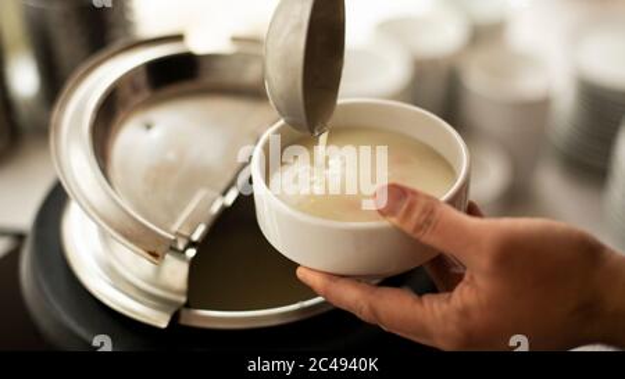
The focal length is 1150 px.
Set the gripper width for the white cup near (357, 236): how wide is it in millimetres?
Close to 116 mm.
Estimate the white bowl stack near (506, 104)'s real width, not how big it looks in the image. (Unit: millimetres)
The white bowl stack near (506, 104): about 92 mm.
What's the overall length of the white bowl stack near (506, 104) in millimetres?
It comes to about 137 mm.
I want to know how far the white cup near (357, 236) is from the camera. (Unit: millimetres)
Estimated at 614 mm.
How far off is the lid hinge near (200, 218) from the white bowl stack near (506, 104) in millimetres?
They're about 400 mm apart.
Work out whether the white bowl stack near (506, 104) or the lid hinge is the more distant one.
The white bowl stack is deeper.
